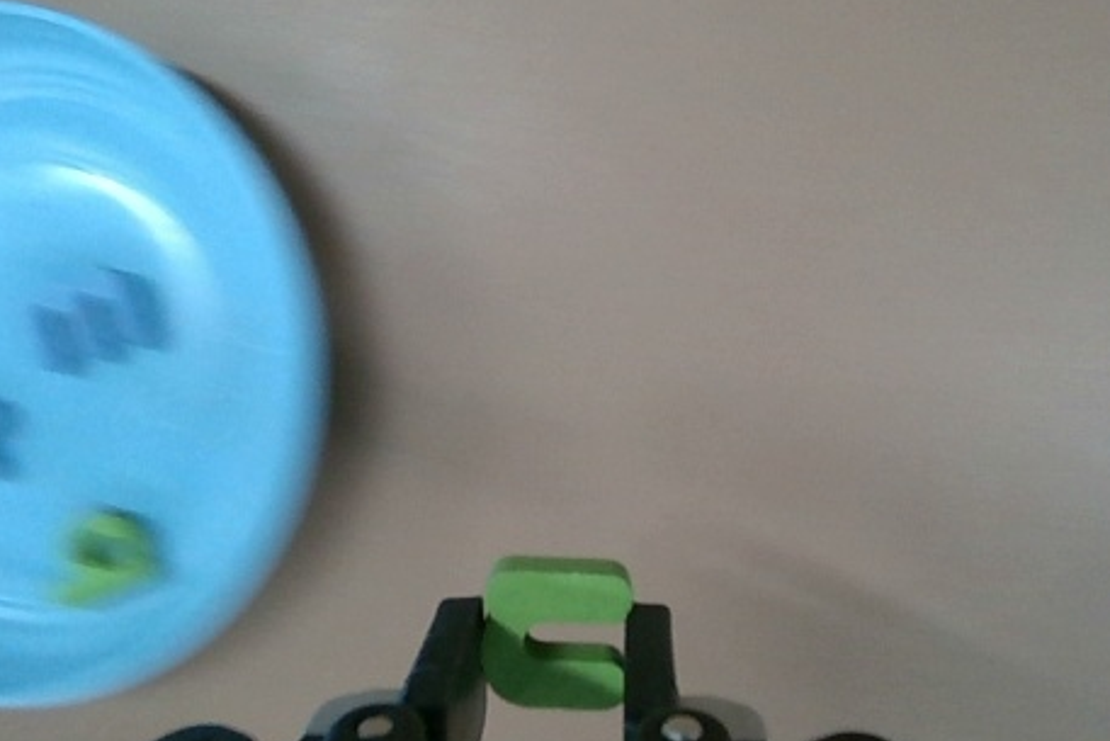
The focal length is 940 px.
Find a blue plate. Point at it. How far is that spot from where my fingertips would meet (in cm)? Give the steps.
Where the fingertips would meet: pixel (551, 692), depth ~ 16.4 cm
Blue plate: pixel (76, 336), depth ~ 27.4 cm
Ahead = object depth - fingertip depth = 27.4 - 16.4 = 11.0 cm
Right of the fingertips ~ -14.6 cm
Down from the fingertips ~ -6.2 cm
Total distance = sqrt(ahead**2 + right**2 + down**2) = sqrt(11.0**2 + (-14.6)**2 + (-6.2)**2) = 19.3 cm
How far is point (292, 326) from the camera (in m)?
0.261
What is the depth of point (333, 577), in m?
0.279
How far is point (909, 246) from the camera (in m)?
0.258
